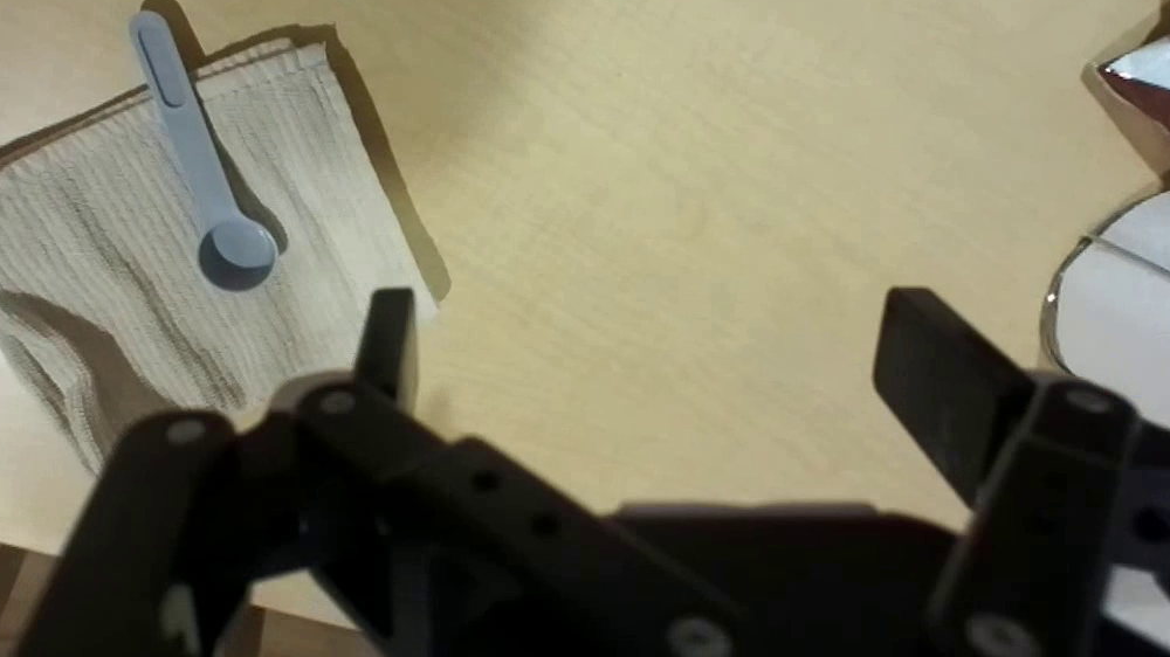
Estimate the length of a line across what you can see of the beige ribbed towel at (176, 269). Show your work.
True size ~ 18.4 cm
Edge pixels: (106, 105), (237, 410)
Size in pixels = sqrt((237 - 106)**2 + (410 - 105)**2) = 332 px
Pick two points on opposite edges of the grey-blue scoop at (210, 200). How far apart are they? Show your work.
True size ~ 13.6 cm
Edge pixels: (132, 42), (253, 286)
Size in pixels = sqrt((253 - 132)**2 + (286 - 42)**2) = 272 px
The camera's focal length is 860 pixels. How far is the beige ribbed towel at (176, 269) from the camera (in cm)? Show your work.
Depth = focal length * true size / size in pixels = 860 * 18.4 / 332 = 47.7 cm
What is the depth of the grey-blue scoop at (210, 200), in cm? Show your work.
Depth = focal length * true size / size in pixels = 860 * 13.6 / 272 = 43.0 cm
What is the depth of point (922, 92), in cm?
52.3
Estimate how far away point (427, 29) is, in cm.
44.9
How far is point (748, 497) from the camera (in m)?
0.632
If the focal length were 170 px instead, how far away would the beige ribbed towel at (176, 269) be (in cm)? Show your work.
Depth = focal length * true size / size in pixels = 170 * 18.4 / 332 = 9.4 cm
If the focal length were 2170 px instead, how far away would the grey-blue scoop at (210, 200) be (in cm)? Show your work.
Depth = focal length * true size / size in pixels = 2170 * 13.6 / 272 = 108.5 cm
